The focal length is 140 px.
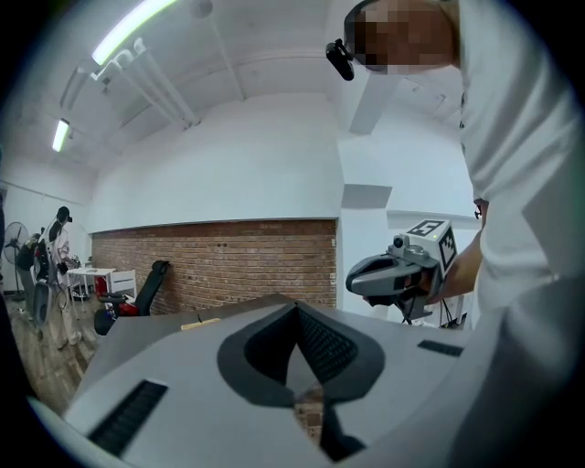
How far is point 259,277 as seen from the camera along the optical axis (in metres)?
1.232

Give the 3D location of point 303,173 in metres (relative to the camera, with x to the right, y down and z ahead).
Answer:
(0.091, -0.552, 1.161)

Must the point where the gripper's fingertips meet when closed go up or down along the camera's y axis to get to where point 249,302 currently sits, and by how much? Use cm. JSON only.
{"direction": "down", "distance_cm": 45.6}

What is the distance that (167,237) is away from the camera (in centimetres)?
132.0

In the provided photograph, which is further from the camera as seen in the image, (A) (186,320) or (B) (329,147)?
(B) (329,147)

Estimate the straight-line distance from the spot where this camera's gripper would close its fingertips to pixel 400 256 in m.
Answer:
0.201

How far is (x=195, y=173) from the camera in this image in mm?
1229

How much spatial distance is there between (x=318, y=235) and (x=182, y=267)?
150.6 cm

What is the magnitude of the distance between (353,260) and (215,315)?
103.4 centimetres

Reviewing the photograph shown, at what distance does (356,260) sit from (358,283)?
949 mm

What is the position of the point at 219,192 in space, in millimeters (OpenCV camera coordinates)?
(-690, -407, 1187)

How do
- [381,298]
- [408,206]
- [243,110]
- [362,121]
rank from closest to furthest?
[381,298], [362,121], [408,206], [243,110]

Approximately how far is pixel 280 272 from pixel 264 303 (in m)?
0.343

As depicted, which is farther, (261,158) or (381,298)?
(261,158)

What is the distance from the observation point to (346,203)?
3.379 ft

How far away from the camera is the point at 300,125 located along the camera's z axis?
1.216 m

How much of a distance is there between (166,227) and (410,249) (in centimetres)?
207.4

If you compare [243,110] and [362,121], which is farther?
[243,110]

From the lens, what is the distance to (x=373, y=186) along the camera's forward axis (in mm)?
906

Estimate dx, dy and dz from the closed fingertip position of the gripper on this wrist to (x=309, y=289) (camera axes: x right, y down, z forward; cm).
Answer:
(14.3, 43.8, 108.8)

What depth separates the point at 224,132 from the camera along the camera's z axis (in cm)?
126.1

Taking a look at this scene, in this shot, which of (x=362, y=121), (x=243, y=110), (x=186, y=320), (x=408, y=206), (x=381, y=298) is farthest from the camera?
(x=243, y=110)

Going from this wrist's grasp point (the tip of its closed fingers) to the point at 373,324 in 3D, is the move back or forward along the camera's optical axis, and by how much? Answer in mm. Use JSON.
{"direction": "back", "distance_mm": 44}

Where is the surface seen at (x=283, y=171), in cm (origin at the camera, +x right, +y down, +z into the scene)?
(-8.0, -57.6, 117.2)

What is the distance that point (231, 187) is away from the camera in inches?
46.62

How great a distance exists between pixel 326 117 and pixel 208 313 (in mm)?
2058

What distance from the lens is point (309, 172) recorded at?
1159 millimetres
